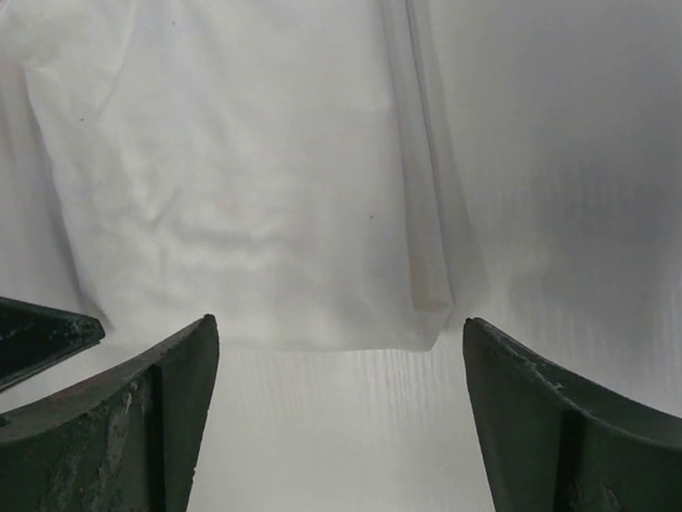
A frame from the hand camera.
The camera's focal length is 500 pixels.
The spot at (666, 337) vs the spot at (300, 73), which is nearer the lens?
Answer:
That's the spot at (666, 337).
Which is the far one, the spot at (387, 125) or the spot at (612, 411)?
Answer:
The spot at (387, 125), it's more distant.
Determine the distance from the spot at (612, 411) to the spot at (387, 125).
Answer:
~129 millimeters
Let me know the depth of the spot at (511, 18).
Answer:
That's 150 millimeters.
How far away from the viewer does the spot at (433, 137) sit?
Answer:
Somewhere near 171 millimeters.
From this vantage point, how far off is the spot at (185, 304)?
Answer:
Somewhere near 265 millimeters.
